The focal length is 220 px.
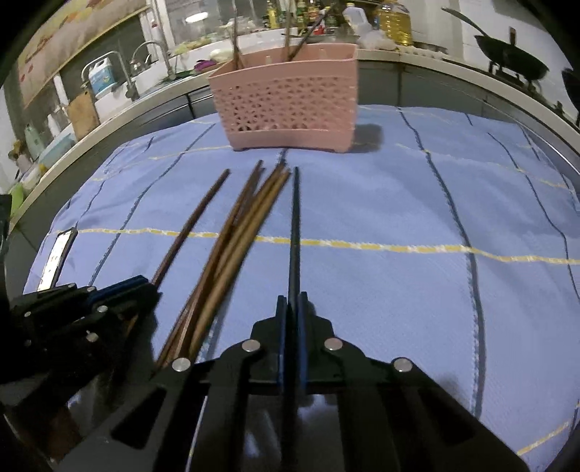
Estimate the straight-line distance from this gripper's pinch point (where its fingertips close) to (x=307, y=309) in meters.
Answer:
0.026

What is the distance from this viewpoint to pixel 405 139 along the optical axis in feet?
0.758

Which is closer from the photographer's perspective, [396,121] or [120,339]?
[120,339]

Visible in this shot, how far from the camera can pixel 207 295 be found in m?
0.138

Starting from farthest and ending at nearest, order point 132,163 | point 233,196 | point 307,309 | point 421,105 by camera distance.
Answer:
point 421,105, point 132,163, point 233,196, point 307,309

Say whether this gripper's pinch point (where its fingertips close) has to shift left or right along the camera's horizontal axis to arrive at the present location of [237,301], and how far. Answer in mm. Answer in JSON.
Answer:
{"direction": "left", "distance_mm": 35}

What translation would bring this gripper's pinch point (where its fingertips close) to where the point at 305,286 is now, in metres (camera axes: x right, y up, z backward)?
(0.007, 0.013, -0.006)

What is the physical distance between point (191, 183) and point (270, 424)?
9.18 inches

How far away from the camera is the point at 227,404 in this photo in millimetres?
50

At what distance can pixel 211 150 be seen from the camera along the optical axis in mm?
269

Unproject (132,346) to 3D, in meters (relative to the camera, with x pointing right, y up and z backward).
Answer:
(-0.117, -0.072, -0.120)

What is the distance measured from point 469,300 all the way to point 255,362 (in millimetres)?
130

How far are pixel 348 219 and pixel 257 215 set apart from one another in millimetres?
70

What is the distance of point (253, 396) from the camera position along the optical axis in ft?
0.327

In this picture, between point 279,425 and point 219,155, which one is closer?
point 279,425

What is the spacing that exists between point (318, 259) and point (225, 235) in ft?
0.236

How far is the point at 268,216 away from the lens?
0.573 feet

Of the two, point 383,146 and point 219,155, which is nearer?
point 383,146

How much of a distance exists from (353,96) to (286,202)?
124 millimetres

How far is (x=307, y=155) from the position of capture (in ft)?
0.721

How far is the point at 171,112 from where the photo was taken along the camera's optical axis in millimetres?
508

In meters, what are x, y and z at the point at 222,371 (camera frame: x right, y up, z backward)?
(-0.023, -0.041, -0.064)

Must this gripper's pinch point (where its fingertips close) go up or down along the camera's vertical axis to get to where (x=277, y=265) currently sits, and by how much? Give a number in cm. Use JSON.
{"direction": "up", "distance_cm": 2.5}

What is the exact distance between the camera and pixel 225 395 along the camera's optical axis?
5.4 cm

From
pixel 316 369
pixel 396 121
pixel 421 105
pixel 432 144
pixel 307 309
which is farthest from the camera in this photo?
pixel 421 105

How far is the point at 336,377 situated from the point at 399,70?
941 mm

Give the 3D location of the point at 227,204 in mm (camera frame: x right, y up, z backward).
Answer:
(-58, 39, -191)
